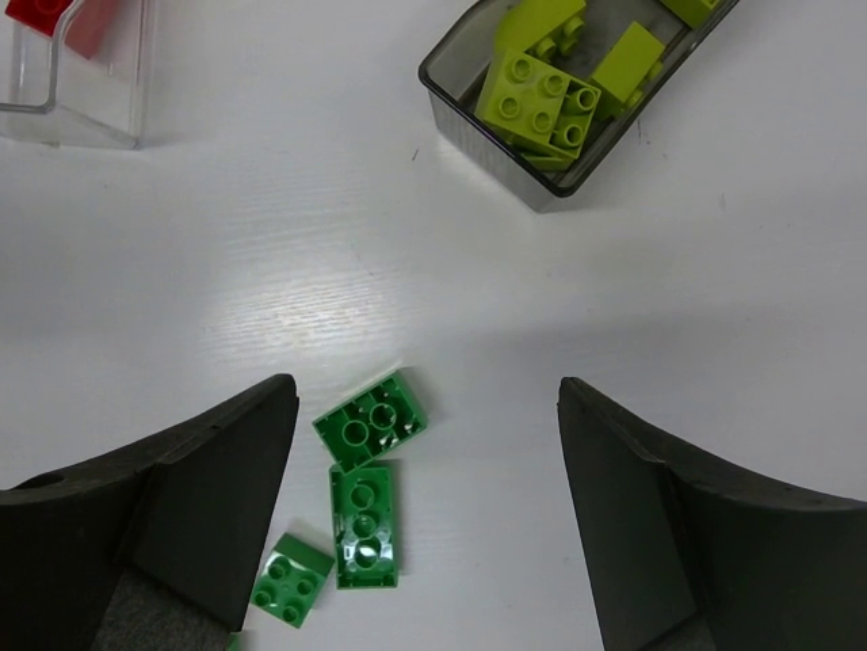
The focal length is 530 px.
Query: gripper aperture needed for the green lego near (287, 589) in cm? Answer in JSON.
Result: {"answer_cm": 2.9}
